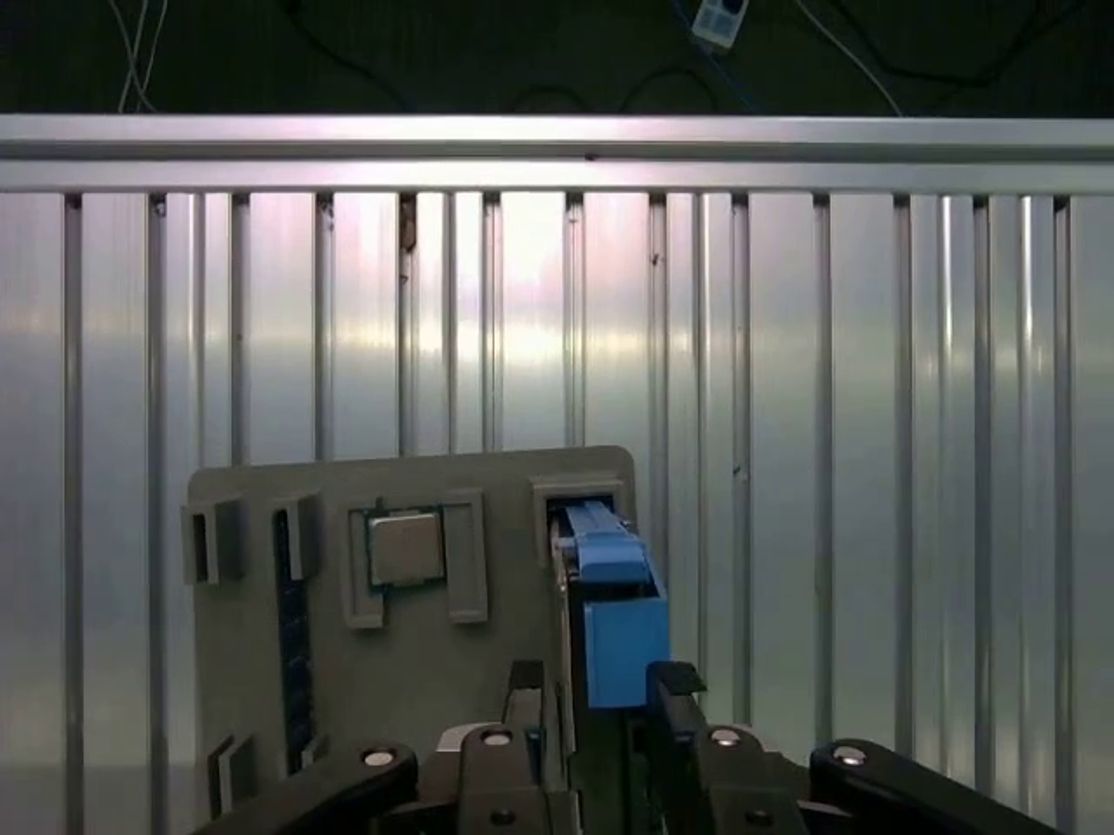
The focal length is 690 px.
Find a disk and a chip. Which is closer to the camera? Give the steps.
Disk: at (610, 583), depth ≈ 17.2 cm
Chip: at (404, 548), depth ≈ 31.0 cm
Comparison: 17.2 < 31.0
Closer to the camera: disk
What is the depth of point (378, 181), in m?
0.33
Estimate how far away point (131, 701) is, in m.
0.33
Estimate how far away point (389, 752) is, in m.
0.11
